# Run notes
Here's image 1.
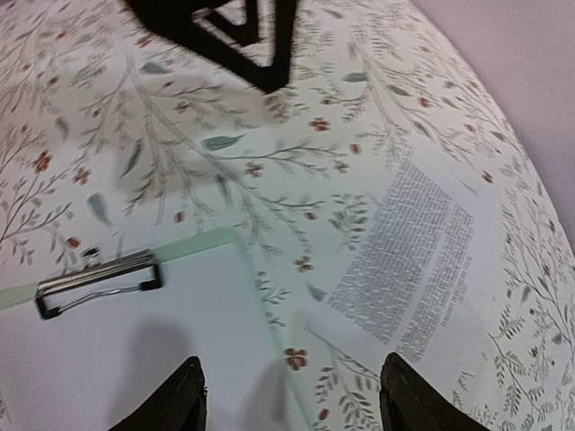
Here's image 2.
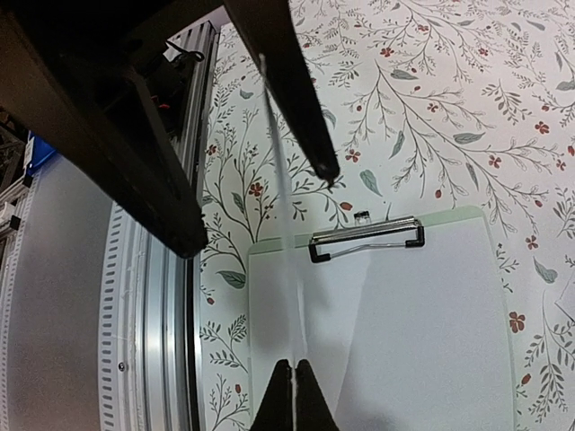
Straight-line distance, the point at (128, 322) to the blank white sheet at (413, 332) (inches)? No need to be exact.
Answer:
~12 inches
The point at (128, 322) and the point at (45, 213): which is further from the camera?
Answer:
I think the point at (45, 213).
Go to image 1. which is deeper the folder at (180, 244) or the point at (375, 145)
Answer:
I'd go with the point at (375, 145).
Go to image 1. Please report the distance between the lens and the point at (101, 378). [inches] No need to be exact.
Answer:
6 inches.
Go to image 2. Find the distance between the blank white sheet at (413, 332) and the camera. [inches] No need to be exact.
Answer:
About 8 inches from the camera.
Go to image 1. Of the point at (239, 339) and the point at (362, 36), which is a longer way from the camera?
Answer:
The point at (362, 36) is deeper.
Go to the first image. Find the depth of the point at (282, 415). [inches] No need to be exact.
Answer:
The depth is 7 inches.
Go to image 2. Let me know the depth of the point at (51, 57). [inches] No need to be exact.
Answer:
Approximately 2 inches.
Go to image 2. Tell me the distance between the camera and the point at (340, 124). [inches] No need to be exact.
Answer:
It's about 12 inches away.
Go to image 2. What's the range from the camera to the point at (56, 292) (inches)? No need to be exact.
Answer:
That's 15 inches.
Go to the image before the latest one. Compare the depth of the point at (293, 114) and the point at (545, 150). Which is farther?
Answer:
The point at (545, 150) is further.
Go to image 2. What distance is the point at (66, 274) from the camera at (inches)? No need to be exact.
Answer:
15 inches or so.
